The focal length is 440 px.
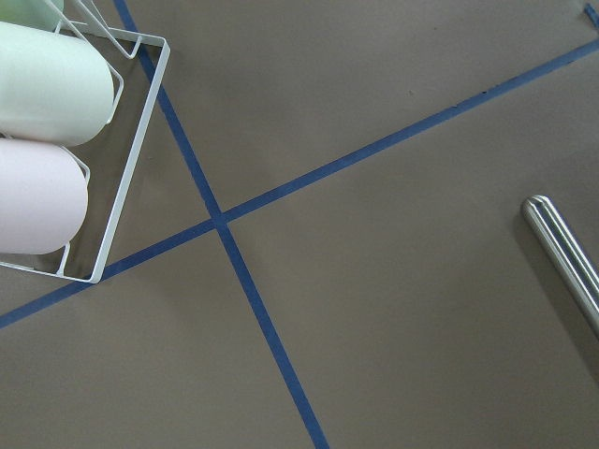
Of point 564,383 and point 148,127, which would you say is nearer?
point 564,383

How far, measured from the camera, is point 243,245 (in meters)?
0.367

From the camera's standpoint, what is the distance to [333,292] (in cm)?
35.7

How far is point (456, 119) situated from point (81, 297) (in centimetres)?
35.6

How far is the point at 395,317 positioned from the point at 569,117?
0.241 meters

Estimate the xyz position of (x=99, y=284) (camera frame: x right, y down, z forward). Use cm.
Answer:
(-16.6, 4.8, 36.1)

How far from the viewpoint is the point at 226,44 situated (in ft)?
1.343

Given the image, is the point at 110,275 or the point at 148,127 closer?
the point at 110,275

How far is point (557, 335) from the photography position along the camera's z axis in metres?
0.348

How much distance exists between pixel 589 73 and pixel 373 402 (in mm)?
353

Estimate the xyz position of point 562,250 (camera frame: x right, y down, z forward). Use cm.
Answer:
(21.0, 1.9, 34.9)

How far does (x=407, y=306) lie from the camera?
1.162 ft

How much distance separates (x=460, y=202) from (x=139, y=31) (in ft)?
1.101

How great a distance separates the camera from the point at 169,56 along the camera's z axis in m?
0.407

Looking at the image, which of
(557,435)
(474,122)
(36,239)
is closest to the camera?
(36,239)

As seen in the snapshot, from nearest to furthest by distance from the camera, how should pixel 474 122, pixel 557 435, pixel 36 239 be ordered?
pixel 36 239 < pixel 557 435 < pixel 474 122

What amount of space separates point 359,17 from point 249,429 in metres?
0.377

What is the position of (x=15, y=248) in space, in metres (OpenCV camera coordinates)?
(-0.170, 0.013, 0.259)

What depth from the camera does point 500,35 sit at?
0.408 meters

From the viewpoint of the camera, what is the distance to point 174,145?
1.270 feet

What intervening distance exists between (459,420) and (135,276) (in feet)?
0.926

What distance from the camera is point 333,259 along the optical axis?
1.192 feet
